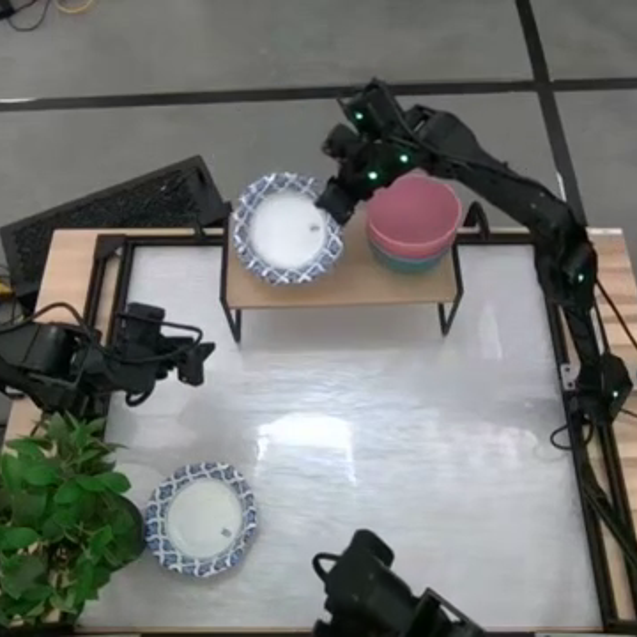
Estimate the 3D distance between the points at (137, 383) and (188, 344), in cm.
11.4
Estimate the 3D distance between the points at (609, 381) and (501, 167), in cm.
40.2
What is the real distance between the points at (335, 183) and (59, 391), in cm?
54.2
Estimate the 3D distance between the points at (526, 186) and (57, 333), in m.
0.630
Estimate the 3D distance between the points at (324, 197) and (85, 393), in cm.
42.6
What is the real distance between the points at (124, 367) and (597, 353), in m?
0.681
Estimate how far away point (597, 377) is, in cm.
89.3
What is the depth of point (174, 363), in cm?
79.7
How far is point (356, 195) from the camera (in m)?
0.878
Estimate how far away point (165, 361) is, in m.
0.819
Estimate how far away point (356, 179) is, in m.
0.854
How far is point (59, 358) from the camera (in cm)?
70.7
